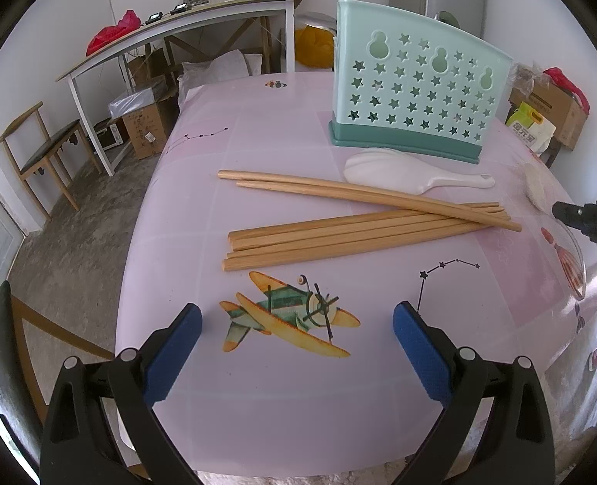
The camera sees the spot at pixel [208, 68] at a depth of 1046 mm.
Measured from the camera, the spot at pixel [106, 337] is 534 mm away.
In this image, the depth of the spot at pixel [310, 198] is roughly 171 mm.
